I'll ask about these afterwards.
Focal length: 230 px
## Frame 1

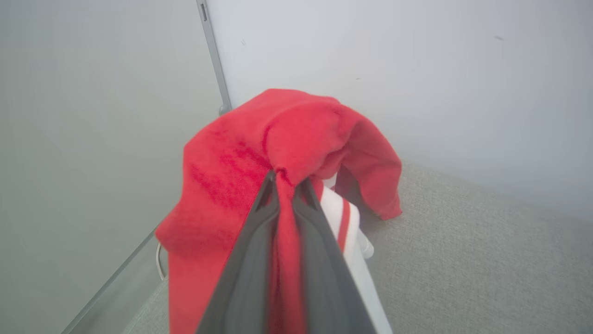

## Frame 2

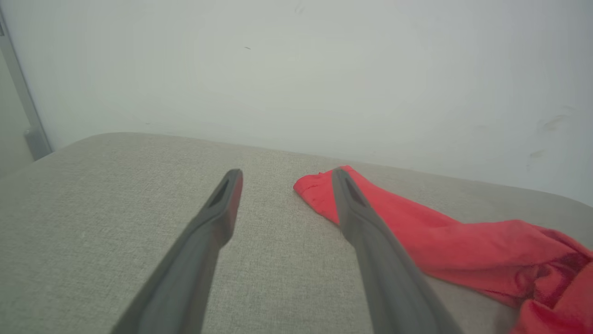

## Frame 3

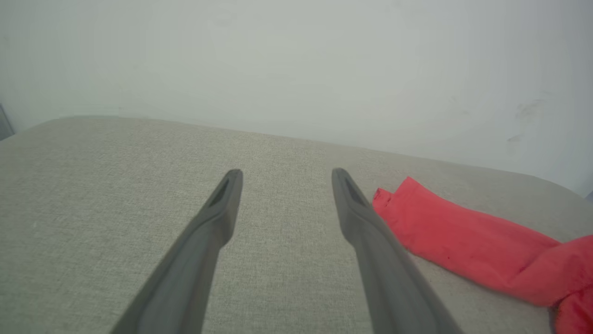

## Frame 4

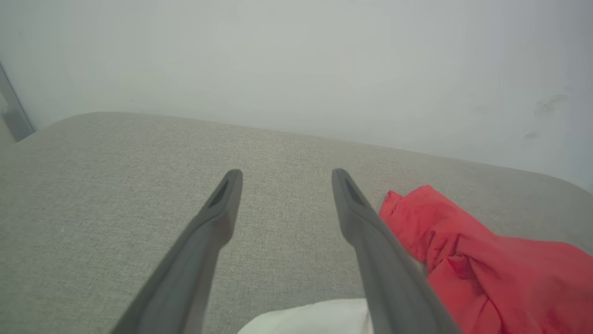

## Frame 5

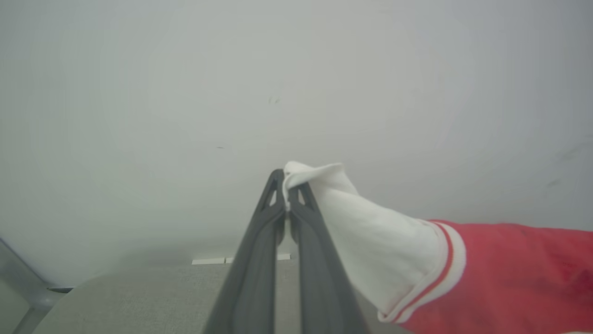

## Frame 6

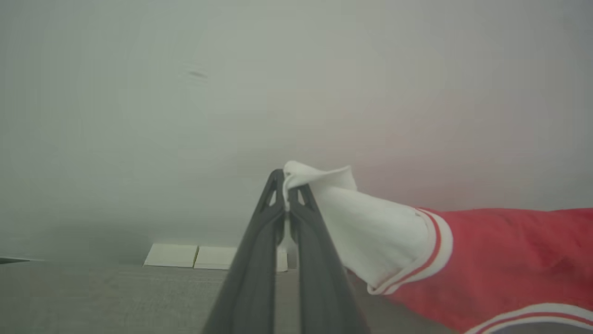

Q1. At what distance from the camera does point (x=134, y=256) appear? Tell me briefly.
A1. 42.6 centimeters, roughly.

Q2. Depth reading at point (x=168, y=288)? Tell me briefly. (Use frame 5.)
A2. I'd estimate 36.1 centimeters.

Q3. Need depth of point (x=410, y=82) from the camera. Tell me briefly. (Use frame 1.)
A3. About 44.9 centimeters from the camera.

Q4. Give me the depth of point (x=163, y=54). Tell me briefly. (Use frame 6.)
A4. Close to 23.9 centimeters.

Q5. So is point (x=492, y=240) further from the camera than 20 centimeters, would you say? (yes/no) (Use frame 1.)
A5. yes

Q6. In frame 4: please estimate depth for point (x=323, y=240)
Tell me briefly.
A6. That's 23.6 centimeters.

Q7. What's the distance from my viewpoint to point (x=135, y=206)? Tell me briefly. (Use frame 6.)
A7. Depth: 37.3 centimeters.

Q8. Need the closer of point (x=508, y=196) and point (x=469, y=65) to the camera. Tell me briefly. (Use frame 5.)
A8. The nearer one is point (x=469, y=65).

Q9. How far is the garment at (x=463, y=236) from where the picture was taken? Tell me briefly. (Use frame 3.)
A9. Approximately 22.7 centimeters.

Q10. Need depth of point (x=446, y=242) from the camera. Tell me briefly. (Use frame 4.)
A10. Somewhere near 21.1 centimeters.

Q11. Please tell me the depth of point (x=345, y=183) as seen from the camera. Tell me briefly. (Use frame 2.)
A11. Somewhere near 9.4 centimeters.

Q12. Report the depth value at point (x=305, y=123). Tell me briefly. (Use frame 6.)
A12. That's 28.1 centimeters.

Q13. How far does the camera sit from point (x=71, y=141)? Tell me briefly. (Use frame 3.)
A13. The depth is 30.9 centimeters.

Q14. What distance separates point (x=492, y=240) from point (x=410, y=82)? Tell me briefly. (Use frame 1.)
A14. The distance is about 31.2 centimeters.

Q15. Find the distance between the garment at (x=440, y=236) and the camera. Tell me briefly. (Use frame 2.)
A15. Approximately 22.9 centimeters.

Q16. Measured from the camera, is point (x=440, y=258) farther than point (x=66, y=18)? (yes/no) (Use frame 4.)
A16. no

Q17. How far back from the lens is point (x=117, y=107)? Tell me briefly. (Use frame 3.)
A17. The depth is 57.9 centimeters.

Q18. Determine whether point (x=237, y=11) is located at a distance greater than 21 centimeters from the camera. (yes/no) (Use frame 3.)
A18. yes

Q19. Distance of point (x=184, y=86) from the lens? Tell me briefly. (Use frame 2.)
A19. The camera is 57.5 centimeters from point (x=184, y=86).

